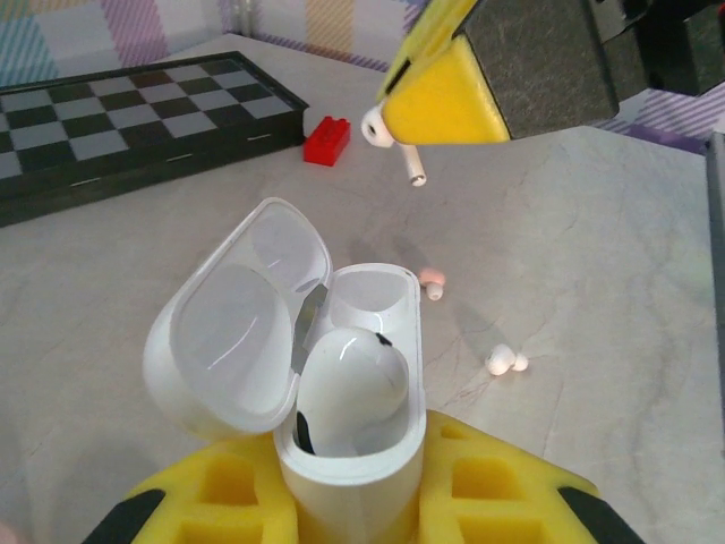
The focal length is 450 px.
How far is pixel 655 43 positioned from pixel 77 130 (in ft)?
1.423

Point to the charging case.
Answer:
(374, 330)

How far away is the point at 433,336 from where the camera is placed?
303 millimetres

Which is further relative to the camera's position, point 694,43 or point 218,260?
point 694,43

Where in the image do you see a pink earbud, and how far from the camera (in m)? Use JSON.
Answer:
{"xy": [431, 280], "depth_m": 0.326}

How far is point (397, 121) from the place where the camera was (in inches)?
5.79

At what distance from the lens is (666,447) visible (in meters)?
0.254

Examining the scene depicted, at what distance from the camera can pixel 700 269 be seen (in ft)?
1.211

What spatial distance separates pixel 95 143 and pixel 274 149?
0.533ft

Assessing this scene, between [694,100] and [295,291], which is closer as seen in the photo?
[295,291]

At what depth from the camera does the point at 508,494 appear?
6.5 cm

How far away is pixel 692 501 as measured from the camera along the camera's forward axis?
233 millimetres

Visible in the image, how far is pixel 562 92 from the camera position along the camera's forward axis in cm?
12.7

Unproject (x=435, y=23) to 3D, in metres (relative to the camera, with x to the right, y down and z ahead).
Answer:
(0.027, -0.086, 0.151)

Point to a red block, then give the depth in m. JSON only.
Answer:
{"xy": [327, 139], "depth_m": 0.447}

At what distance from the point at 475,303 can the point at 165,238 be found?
24.9 centimetres

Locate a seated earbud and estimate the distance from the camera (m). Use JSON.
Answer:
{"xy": [346, 391], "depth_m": 0.057}

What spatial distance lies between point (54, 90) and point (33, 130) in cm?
8.9

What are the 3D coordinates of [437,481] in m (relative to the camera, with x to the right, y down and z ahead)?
(0.011, 0.029, 0.062)

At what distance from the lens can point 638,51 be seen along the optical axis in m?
0.129

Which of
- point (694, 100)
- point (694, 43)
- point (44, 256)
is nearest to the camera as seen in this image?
point (694, 43)
